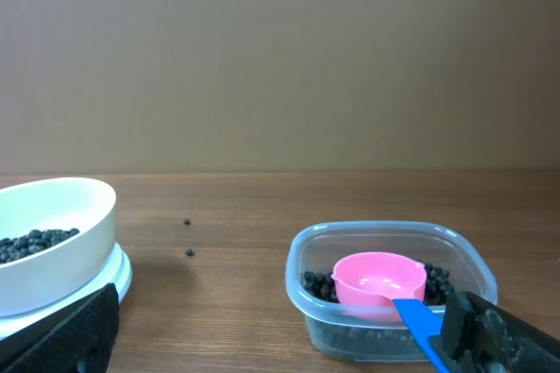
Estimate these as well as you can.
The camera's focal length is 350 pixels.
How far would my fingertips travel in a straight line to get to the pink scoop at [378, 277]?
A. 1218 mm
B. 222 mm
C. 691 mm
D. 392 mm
B. 222 mm
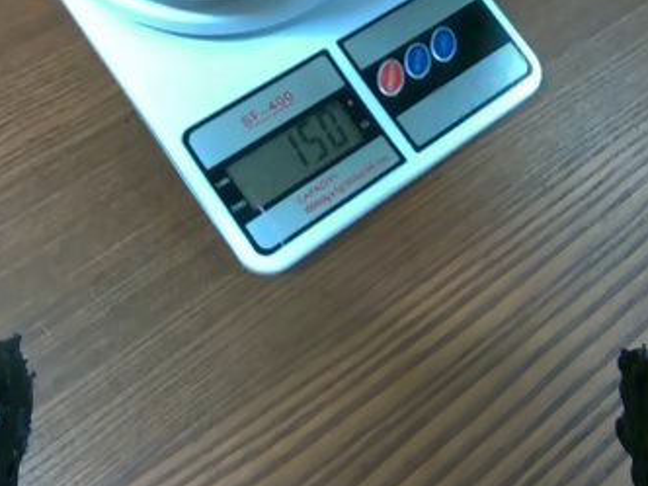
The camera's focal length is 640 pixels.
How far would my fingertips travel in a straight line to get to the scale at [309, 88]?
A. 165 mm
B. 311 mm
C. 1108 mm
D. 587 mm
A. 165 mm
